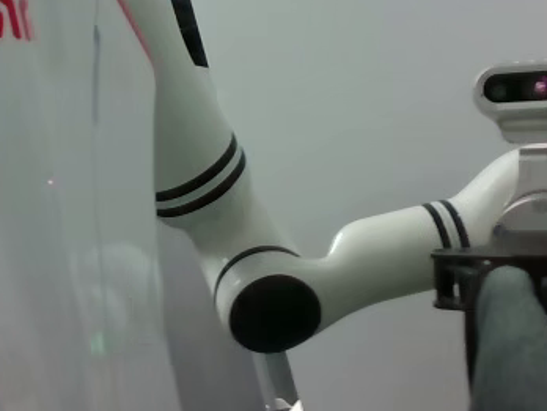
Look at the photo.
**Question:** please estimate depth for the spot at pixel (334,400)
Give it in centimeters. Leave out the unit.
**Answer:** 91.3

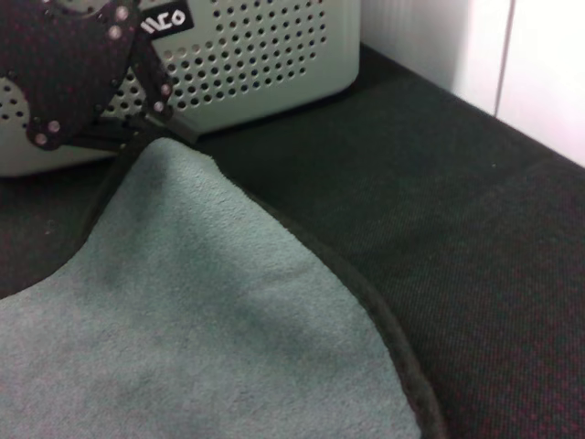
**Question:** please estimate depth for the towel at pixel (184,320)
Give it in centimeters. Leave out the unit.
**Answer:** 30.7

